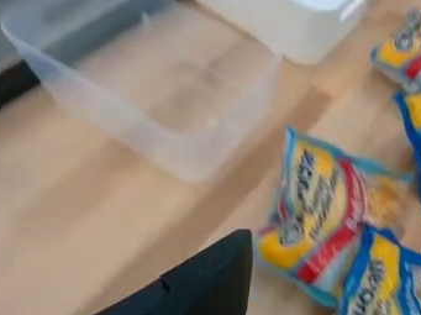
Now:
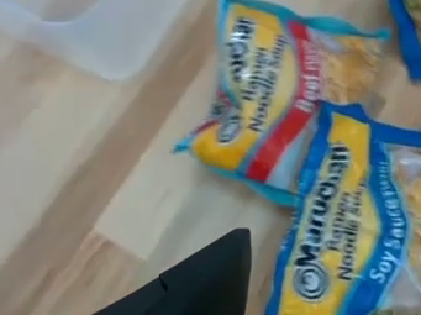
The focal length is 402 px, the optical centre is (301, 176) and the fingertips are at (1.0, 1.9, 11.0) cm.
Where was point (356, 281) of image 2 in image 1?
out of view
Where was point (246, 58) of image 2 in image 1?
[310, 181]
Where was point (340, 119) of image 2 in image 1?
[379, 239]
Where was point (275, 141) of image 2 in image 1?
[327, 250]
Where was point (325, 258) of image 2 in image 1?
out of view
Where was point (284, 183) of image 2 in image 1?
[329, 287]
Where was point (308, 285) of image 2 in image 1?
out of view
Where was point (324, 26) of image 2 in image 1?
[364, 165]
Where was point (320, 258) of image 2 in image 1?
out of view
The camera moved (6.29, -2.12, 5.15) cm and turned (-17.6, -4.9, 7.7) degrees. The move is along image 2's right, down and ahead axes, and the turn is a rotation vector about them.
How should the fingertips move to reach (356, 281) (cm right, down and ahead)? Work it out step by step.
Match in image 1: out of view, so can't triangulate
Depth ≈ 24.7 cm
Right of the camera = (x − centre x) × depth / focal length = (356 − 301) × 24.7 / 402 = 3.4 cm
Down from the camera = (y − centre y) × depth / focal length = (281 − 176) × 24.7 / 402 = 6.5 cm
From the fingertips = (right, down, depth) − fingertips = (3.4, 6.5, 24.7) − (1.0, 1.9, 11.0) = (2.4, 4.6, 13.7) cm
Between the fingers? no
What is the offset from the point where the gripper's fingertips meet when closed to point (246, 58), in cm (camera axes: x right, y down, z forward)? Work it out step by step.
Match in image 1: (310, 181)
Lens distortion: small
Without the rotation = (310, 181) rotated by (17.6, 4.9, -7.7) degrees = (338, 50)
Parallax in x = 338 − 246 = 92 px
Pixels from centre = 338 − 301 = 37 px
Depth = (focal length × move right − pixels from centre × move ahead) / parallax = (402 × 6.29 − 37 × 5.15) / 92 = (2528.58 − 190.55) / 92 = 2338.03 / 92 = 25.4 cm
Right of the camera = (x − centre x) × depth / focal length = (246 − 301) × 25.4 / 402 = -3.5 cm
Down from the camera = (y − centre y) × depth / focal length = (58 − 176) × 25.4 / 402 = -7.5 cm
From the fingertips = (right, down, depth) − fingertips = (-3.5, -7.5, 25.4) − (1.0, 1.9, 11.0) = (-4.5, -9.4, 14.4) cm
Between the fingers? no
